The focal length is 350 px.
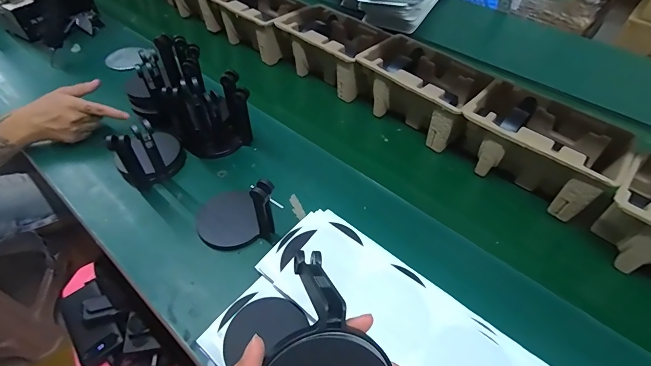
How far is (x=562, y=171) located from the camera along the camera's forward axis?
1.696ft

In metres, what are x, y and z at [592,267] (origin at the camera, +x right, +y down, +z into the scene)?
(0.406, 0.128, 0.527)

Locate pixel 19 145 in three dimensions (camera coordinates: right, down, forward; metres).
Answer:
(-0.500, -0.063, 0.580)

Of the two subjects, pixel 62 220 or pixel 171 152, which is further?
pixel 62 220

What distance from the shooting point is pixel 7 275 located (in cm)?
107.8

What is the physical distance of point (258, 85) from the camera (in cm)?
87.5

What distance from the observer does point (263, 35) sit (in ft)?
2.493

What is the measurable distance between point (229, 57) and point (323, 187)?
56.9 cm

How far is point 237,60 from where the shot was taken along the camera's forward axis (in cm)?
91.4

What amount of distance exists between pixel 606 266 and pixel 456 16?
0.871 meters

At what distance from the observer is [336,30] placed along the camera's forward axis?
741mm

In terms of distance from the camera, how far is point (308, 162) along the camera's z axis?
569 millimetres

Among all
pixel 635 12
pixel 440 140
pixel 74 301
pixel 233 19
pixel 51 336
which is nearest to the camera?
pixel 440 140

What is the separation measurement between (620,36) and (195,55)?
5.632ft

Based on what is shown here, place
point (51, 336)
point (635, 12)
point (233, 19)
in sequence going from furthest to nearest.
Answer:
point (635, 12) → point (51, 336) → point (233, 19)

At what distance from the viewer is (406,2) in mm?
907

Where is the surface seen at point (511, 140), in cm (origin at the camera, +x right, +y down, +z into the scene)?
(27.8, -6.3, 51.2)

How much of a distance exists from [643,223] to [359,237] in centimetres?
34.9

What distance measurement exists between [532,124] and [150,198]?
621 mm

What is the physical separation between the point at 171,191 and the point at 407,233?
371 mm

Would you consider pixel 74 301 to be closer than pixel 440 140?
No

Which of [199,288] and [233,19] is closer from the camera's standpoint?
[199,288]

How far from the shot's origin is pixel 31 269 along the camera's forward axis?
111.8 cm
